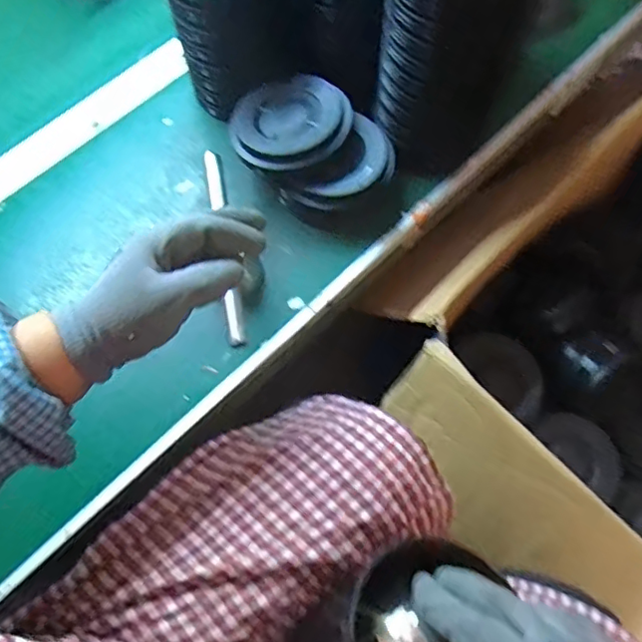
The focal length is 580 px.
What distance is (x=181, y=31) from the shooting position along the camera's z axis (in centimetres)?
60.9

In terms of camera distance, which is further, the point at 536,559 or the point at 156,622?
the point at 536,559

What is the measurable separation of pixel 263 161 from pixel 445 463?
358 mm

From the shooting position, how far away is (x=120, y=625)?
0.37 metres

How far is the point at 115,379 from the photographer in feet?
1.87

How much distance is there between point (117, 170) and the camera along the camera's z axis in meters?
0.64

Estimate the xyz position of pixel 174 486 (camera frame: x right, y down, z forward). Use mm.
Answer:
(-109, 124, 436)

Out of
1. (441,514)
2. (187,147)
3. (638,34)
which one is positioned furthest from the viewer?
(638,34)

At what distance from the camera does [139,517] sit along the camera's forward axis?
1.390ft

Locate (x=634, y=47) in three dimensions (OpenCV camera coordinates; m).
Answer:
(0.611, -0.534, 1.134)

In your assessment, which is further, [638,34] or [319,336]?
[638,34]

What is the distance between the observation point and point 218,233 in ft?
1.28

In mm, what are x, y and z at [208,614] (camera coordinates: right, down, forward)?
(-71, 185, 366)

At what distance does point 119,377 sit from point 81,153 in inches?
10.45

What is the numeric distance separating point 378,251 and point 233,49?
270 millimetres

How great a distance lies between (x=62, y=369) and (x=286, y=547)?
18.2cm

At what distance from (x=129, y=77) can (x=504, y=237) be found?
473 millimetres

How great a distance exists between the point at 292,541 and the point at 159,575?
9.0cm

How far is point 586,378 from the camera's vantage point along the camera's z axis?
685 mm

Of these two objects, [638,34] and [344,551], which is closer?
[344,551]

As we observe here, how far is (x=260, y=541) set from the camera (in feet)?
1.26

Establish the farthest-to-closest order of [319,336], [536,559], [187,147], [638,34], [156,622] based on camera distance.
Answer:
[638,34] > [319,336] > [187,147] > [536,559] > [156,622]

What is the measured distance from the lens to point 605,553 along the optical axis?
1.709 ft
